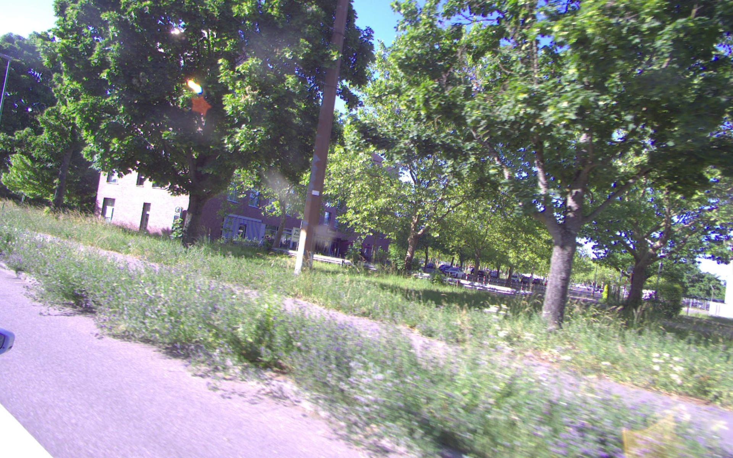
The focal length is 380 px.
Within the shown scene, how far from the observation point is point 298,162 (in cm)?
1315

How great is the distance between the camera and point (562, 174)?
26.6 ft

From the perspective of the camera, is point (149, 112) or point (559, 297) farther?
point (149, 112)

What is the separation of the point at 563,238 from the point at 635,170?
1984 mm

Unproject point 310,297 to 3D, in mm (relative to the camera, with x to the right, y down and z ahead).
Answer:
(-1391, 1335, 9047)

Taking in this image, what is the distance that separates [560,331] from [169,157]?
1289 cm

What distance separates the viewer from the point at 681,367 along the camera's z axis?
17.8 ft

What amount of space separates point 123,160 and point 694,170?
13759mm

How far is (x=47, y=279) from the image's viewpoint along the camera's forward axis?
6.11m

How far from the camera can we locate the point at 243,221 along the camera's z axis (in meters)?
43.5

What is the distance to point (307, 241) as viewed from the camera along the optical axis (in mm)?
10678

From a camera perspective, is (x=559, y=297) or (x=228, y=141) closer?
(x=559, y=297)

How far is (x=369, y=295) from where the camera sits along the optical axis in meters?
8.25

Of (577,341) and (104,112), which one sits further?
(104,112)

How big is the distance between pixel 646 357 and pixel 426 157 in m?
5.29

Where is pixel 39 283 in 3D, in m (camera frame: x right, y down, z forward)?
(-5.57, 0.72, 6.39)

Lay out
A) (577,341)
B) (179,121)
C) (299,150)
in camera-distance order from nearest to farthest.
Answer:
1. (577,341)
2. (179,121)
3. (299,150)

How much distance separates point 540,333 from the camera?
23.2ft

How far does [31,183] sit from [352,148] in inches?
1997

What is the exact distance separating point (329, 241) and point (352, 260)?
38.6 m

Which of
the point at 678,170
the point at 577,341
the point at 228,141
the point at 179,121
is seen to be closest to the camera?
the point at 577,341

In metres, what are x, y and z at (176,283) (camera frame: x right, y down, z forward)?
(-2.72, 0.60, 5.33)

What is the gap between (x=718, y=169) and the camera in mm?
6323
